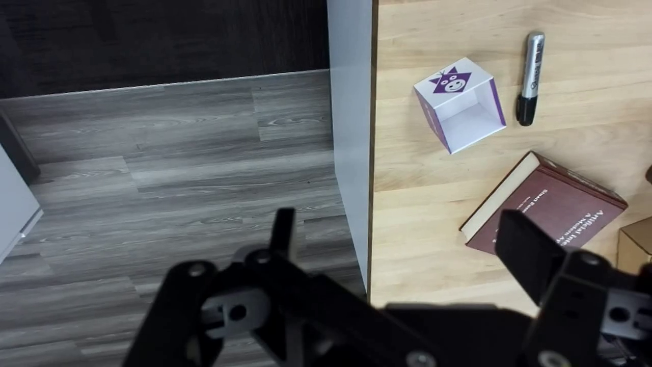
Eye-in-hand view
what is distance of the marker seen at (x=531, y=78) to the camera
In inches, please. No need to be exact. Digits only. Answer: 21
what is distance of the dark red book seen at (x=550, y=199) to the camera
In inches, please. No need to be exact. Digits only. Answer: 26
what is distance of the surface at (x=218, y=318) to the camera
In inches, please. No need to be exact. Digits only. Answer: 4
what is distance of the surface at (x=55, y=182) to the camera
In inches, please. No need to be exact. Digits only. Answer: 61
